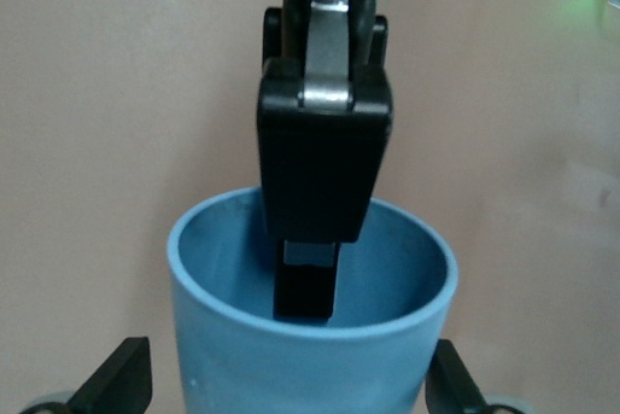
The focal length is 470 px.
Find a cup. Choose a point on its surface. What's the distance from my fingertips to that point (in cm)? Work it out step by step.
Where the fingertips would meet: pixel (288, 366), depth ≈ 16.4 cm
Cup: pixel (287, 398), depth ≈ 11.5 cm
Ahead = object depth - fingertip depth = 11.5 - 16.4 = -4.9 cm
Right of the fingertips ≈ 0.3 cm
Down from the fingertips ≈ -1.1 cm
Total distance = √(ahead² + right² + down²) = √((-4.9)² + 0.3² + (-1.1)²) = 5.0 cm
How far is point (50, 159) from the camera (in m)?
0.438
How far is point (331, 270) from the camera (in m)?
0.156
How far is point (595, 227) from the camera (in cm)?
62.2
